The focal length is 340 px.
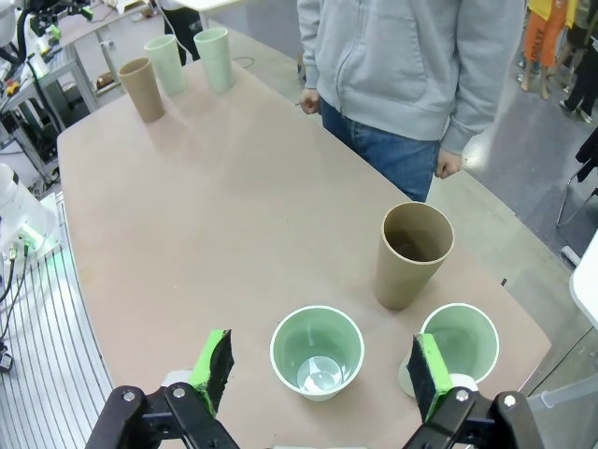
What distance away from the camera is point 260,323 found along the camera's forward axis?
0.490 meters

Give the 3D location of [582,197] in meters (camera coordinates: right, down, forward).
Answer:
(1.869, -0.243, 1.651)

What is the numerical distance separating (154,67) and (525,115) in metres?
2.609

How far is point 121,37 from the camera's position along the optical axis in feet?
11.786

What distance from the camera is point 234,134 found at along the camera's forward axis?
737 mm

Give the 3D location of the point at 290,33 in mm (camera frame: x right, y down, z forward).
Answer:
(-91, -2067, 3041)

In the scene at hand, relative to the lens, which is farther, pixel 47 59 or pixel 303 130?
pixel 47 59

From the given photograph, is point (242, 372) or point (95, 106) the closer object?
point (242, 372)

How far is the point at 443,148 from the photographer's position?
0.714 metres

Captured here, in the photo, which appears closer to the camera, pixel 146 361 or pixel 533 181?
pixel 146 361

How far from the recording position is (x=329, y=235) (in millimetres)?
569

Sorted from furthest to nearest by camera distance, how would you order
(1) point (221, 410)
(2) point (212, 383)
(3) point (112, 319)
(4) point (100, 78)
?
1. (4) point (100, 78)
2. (3) point (112, 319)
3. (1) point (221, 410)
4. (2) point (212, 383)

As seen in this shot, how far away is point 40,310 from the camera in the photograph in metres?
0.666

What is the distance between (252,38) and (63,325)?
3.304 m

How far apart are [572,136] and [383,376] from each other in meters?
2.789

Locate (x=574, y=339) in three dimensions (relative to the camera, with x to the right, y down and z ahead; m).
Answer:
(1.340, 0.508, 1.192)

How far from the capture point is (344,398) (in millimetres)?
419

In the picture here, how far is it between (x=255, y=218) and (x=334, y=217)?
0.140m

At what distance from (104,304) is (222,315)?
22.8cm

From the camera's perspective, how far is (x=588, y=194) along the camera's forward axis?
5.456 feet

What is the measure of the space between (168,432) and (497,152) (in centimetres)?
234.1

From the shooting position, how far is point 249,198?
62.7cm

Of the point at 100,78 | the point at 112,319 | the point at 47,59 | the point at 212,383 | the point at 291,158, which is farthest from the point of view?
the point at 100,78
